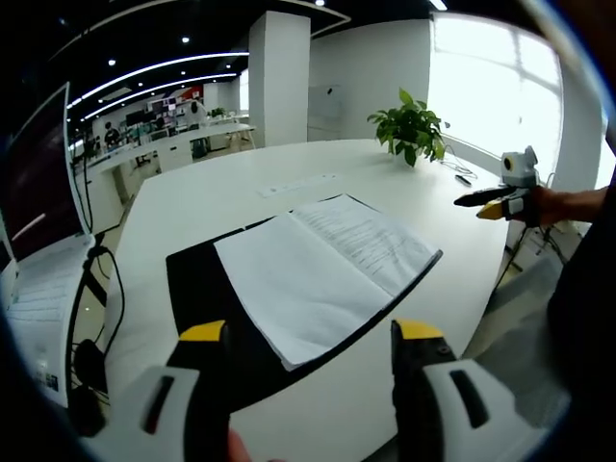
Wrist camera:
pixel (x=323, y=65) depth from viewpoint: 269.0cm
3D distance between pixel (x=149, y=166) and pixel (x=344, y=302): 538.3cm
sensor-to-pixel (x=344, y=302) distance: 27.6cm
